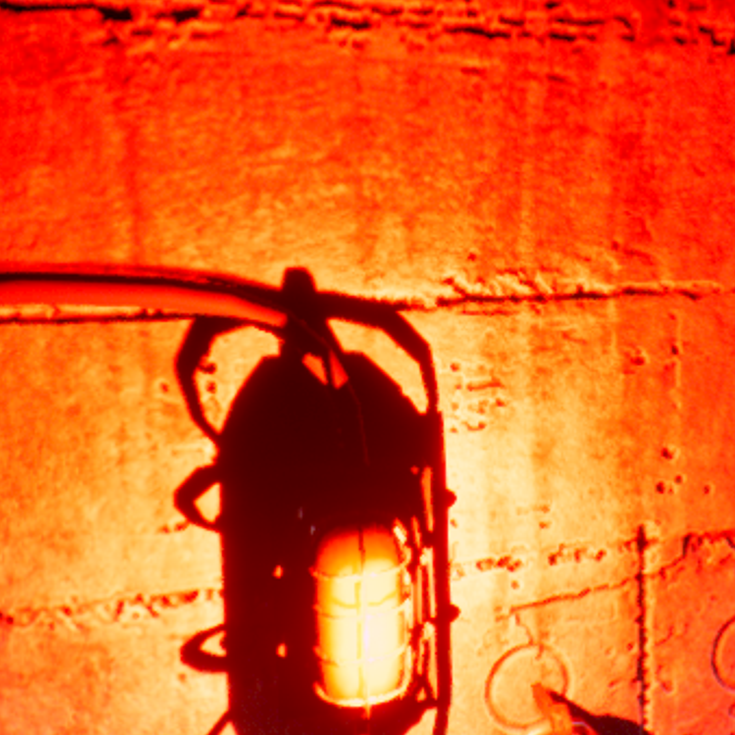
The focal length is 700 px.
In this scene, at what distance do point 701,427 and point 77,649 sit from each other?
0.81m

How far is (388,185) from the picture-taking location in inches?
30.9

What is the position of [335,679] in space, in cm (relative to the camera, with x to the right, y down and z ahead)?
(-3, 31, 74)

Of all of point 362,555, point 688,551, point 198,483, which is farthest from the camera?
point 688,551

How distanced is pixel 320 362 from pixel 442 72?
1.15 ft

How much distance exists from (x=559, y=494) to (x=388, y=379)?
28cm

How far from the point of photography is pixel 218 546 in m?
0.86

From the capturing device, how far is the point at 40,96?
0.72 meters

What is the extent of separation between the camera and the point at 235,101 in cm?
74

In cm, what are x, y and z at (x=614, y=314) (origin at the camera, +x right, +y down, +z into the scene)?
(32, -7, 87)

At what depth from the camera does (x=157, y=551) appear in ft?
2.81

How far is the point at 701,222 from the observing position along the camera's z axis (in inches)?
33.1

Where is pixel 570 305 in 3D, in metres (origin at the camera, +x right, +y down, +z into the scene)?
(0.26, -0.08, 0.86)

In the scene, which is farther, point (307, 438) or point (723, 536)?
point (723, 536)

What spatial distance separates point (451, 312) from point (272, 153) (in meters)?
0.28

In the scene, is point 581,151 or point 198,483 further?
point 198,483

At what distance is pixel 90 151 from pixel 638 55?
2.01 ft

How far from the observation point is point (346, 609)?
2.38 feet

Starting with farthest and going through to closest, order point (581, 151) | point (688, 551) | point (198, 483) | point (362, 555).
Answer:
point (688, 551) → point (198, 483) → point (581, 151) → point (362, 555)

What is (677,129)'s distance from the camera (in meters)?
0.80

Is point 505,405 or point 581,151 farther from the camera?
point 505,405

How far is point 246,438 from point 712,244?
63 centimetres

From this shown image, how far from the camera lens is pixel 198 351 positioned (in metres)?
0.82
